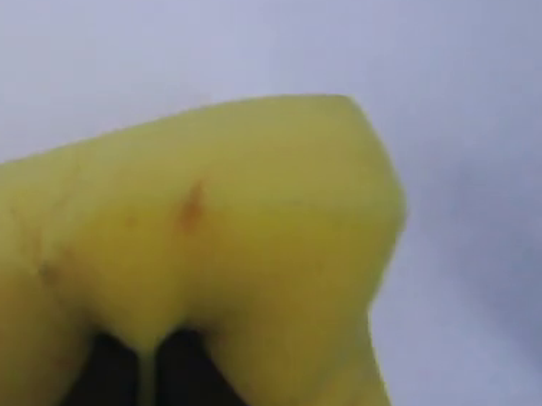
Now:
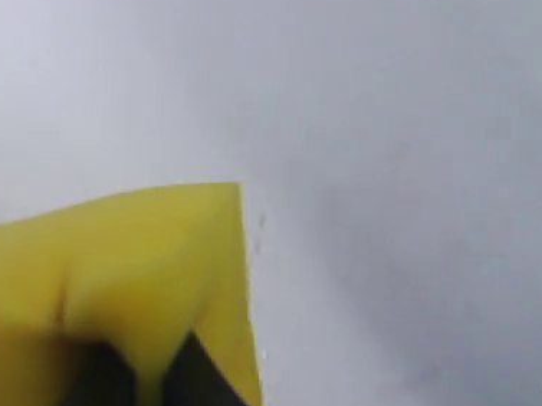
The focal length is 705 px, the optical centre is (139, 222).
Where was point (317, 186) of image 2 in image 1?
[468, 159]
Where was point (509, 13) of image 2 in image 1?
out of view
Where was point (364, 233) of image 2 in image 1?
[530, 213]
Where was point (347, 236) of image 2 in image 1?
[506, 220]
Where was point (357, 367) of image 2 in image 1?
[508, 375]
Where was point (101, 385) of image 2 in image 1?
on the gripper
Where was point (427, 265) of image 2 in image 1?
out of view
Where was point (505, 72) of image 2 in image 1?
out of view
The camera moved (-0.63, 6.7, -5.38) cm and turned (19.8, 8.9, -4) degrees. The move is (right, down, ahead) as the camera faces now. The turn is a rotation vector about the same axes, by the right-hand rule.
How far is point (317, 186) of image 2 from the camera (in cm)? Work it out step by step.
Match in image 1: (468, 159)
Lens distortion: small
With the camera's turn undone = (468, 159) rotated by (-19.8, -8.9, 4) degrees = (346, 423)
Disparity in y = 423 - 186 = 237 px
Pixels from centre = 423 - 222 = 201 px
Depth = (focal length × move down - pixels from centre × move ahead) / disparity = (705 × 6.7 - 201 × (-5.38)) / 237 = (4723.5 - (-1081.38)) / 237 = 5804.88 / 237 = 24.5 cm
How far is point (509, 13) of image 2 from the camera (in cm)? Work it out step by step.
Match in image 1: out of view, so can't triangulate
Estimated depth ≈ 27.5 cm
